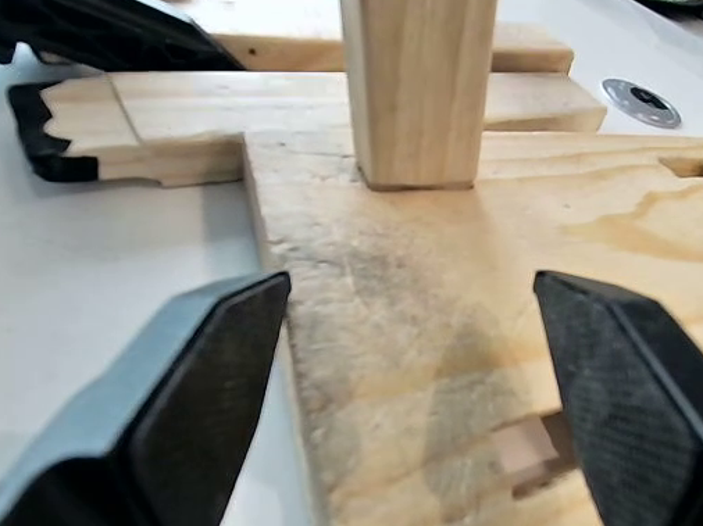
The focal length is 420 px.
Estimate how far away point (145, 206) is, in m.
0.13
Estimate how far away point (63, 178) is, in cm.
12.2
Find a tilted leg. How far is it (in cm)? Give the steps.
Location: (416, 40)
Opposite edges: (345, 52), (492, 52)
Span in pixels = 492 - 345 = 147 px
Actual span ~ 4.1 cm
Distance = focal length * actual span / span in pixels = 420 * 4.1 / 147 = 11.7 cm
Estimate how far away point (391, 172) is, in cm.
12.9
